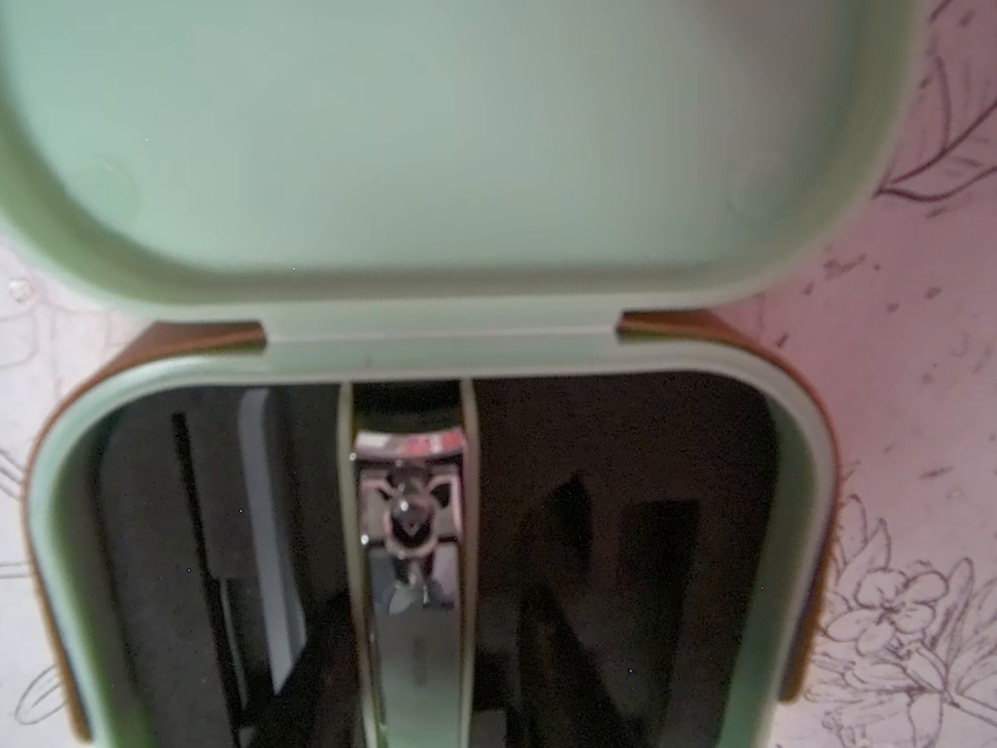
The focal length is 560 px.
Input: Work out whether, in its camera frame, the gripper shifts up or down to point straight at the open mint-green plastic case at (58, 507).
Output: Up.
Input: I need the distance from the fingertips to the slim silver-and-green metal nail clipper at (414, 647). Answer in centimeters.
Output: 1.2 cm.
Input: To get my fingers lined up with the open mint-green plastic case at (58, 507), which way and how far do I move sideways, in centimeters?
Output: Left: 4.9 cm.
